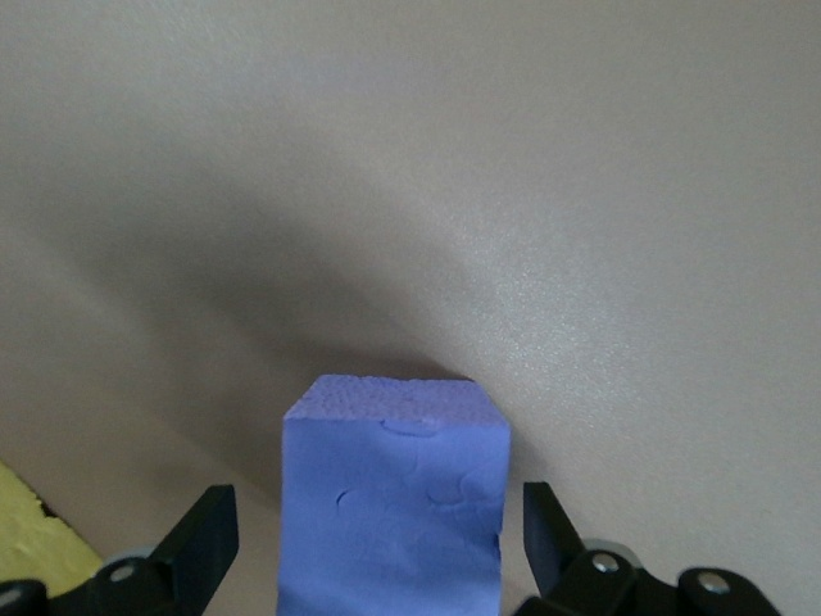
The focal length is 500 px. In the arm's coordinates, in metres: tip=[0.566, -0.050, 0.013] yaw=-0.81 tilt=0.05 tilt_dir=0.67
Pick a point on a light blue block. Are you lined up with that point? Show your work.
Light blue block: pixel (394, 465)
Going straight down, the gripper lands at: (380, 490)
Offset right in the picture ≈ 0.006 m
Offset up in the picture ≈ 0.025 m
Picture right, in the arm's axes = (cos(yaw), sin(yaw)) = (cos(-0.81), sin(-0.81)) = (0.689, -0.724)
Picture up, in the arm's axes = (-sin(yaw), cos(yaw)) = (0.724, 0.689)
Move = offset right · picture right + offset up · picture up = 0.006 · (0.689, -0.724) + 0.025 · (0.724, 0.689) = (0.022, 0.013) m
New position = tip + move = (0.566, -0.050) + (0.022, 0.013) = (0.588, -0.037) m
Length of the move = √(0.022² + 0.013²) = 0.026 m
Lined up (within 0.02 m)? 0.026 ≥ 0.02, so no
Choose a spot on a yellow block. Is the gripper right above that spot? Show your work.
Yellow block: pixel (41, 548)
Going straight down, the gripper lands at: (380, 490)
Offset right in the picture ≈ -0.119 m
Offset up in the picture ≈ -0.022 m
Picture right, in the arm's axes = (cos(yaw), sin(yaw)) = (cos(-0.81), sin(-0.81)) = (0.689, -0.724)
Picture up, in the arm's axes = (-sin(yaw), cos(yaw)) = (0.724, 0.689)
Move = offset right · picture right + offset up · picture up = -0.119 · (0.689, -0.724) + (-0.022) · (0.724, 0.689) = (-0.098, 0.071) m
New position = tip + move = (0.566, -0.050) + (-0.098, 0.071) = (0.468, 0.021) m
Length of the move = √((-0.098)² + 0.071²) = 0.121 m
Lined up (within 0.02 m)? 0.121 ≥ 0.02, so no
